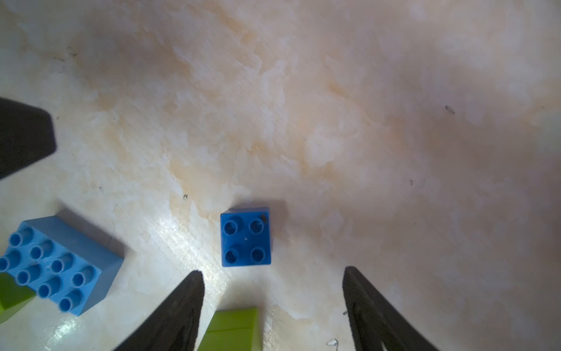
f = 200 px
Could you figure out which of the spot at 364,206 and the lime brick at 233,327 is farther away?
spot at 364,206
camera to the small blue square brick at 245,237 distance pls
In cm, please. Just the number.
12.5
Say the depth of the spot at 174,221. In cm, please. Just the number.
14.6
